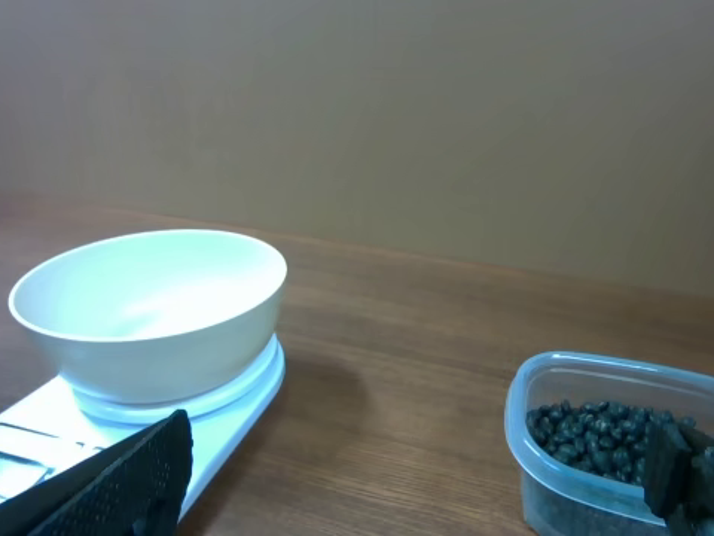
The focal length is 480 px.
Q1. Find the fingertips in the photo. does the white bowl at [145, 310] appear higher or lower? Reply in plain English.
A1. In the photo, the white bowl at [145, 310] appears higher than the fingertips.

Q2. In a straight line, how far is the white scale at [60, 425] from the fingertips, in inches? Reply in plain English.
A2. From the fingertips, the distance to the white scale at [60, 425] comes to 12.6 inches.

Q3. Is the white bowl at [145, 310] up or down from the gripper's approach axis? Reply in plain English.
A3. For pointing at the white bowl at [145, 310], the required vertical shift in the tool frame is down.

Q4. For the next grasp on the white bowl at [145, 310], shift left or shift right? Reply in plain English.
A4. In the photo, the white bowl at [145, 310] is found to the left of the gripper.

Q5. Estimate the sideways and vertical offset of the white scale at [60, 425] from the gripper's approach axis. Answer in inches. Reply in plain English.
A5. The alignment correction needed for the white scale at [60, 425] in the tool frame is 9.3 inches to the left and 5.8 inches down.

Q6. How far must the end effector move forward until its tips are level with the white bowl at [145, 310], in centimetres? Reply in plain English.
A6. The approach depth from the fingertips to the white bowl at [145, 310] is about 26.4 centimetres.

